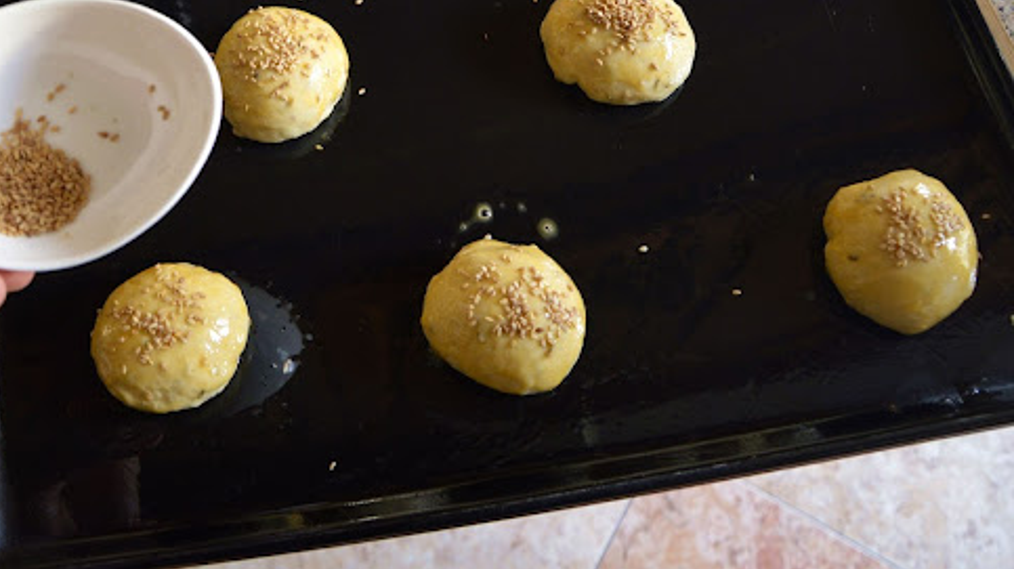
Q: Is the camera more than 0.67 m away from the unbaked bread roll near (901, 250)?
A: nope
Q: Can you measure the unbaked bread roll near (901, 250) to the dough ball near (504, 318)?
A: 0.161 m
Q: Give me the range from the camera to the dough ball near (504, 318).
A: 0.524 m
Q: If you measured straight from pixel (941, 269) to pixel (137, 66) with a ruler, what would you get?
A: 0.336 m
Q: I want to know how far pixel (236, 194) is from the camera.
A: 0.584 m
